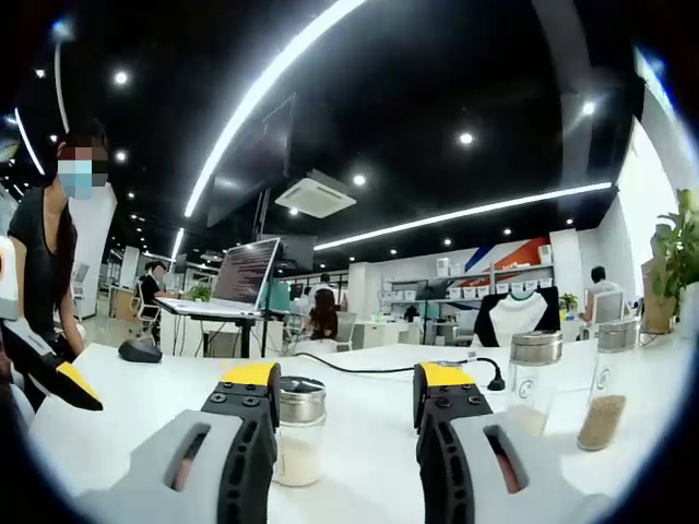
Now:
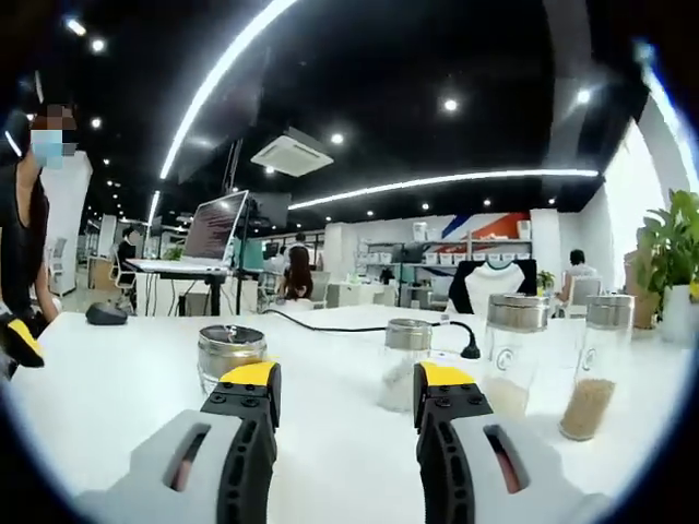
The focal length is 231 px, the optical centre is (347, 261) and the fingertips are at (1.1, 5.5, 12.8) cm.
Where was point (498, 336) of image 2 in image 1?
[520, 370]
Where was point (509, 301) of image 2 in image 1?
[528, 341]
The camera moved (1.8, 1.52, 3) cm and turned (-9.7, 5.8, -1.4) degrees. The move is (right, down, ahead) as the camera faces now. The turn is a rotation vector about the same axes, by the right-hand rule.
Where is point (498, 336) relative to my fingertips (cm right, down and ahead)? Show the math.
In image 1: (520, 370)
Lens distortion: too large to triangulate
Depth by eye: about 13.5 cm
Right of the camera: about 11.0 cm
Down from the camera: about 5.4 cm
Offset = (right, down, depth) - fingertips = (11.0, 5.4, 13.5) - (1.1, 5.5, 12.8) = (9.9, -0.1, 0.7) cm
If I closed now, would that point be between the fingertips? no
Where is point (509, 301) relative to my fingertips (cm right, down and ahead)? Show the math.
In image 1: (528, 341)
Lens distortion: too large to triangulate
Depth by eye: about 13.3 cm
Right of the camera: about 11.5 cm
Down from the camera: about 2.8 cm
Offset = (right, down, depth) - fingertips = (11.5, 2.8, 13.3) - (1.1, 5.5, 12.8) = (10.4, -2.7, 0.5) cm
If I closed now, would that point be between the fingertips? no
